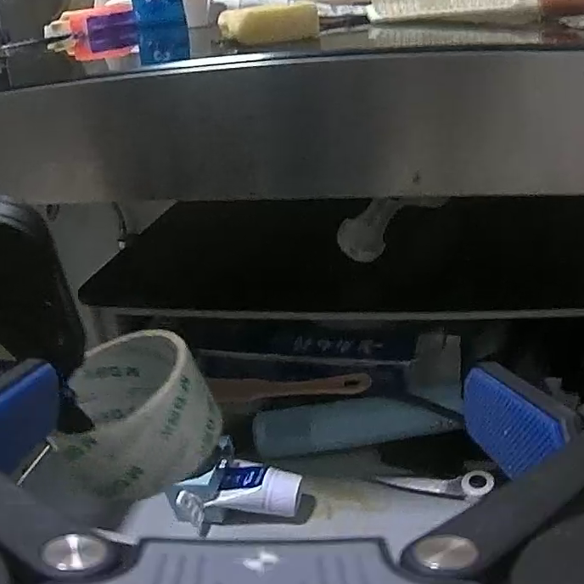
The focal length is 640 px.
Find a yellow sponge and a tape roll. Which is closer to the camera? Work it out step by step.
Yellow sponge: pixel (259, 25), depth ≈ 35.3 cm
Tape roll: pixel (103, 458), depth ≈ 25.9 cm
Comparison: 25.9 < 35.3
Answer: tape roll
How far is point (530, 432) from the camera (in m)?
0.097
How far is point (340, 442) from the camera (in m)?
0.478
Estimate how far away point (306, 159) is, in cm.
32.9
